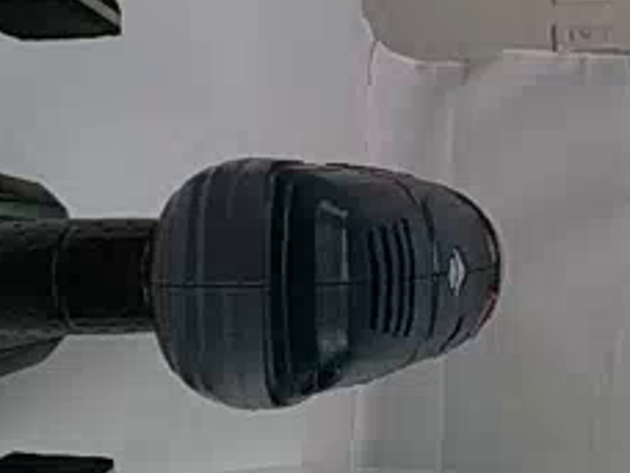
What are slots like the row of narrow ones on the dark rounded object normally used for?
Letting air through for cooling
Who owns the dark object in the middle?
Can't tell from the photo
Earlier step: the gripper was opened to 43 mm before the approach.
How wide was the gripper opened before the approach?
The gripper was opened to 43 mm.
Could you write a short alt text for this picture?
A dark, rounded tool-like object with a black cylindrical part, seen against a pale background.
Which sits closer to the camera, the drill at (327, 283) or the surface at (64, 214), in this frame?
The drill at (327, 283)
